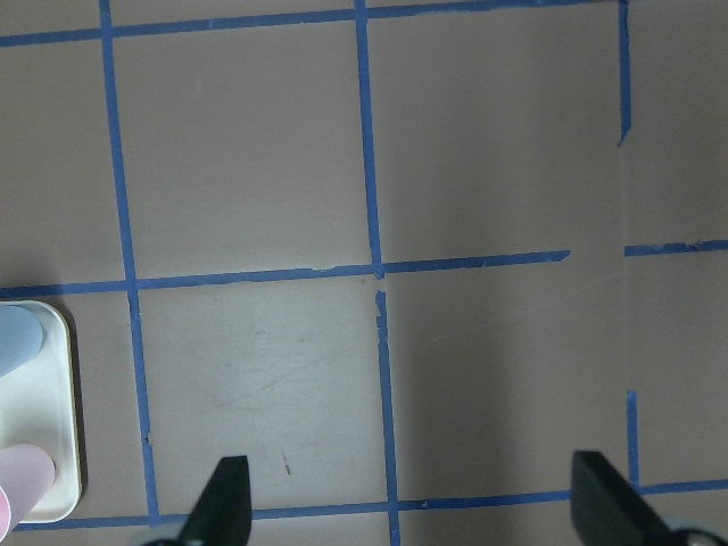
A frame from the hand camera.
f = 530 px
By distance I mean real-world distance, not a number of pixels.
### What is the distance between the spot at pixel (374, 256) and the spot at pixel (405, 228), measured point to point?
1.6 inches

### Can you tell how far the spot at pixel (267, 477) is from the camera?
20.9 inches

### Camera-to-spot at pixel (465, 224) range?
20.1 inches

### Need depth of the spot at pixel (642, 461) from the camera.
20.8 inches

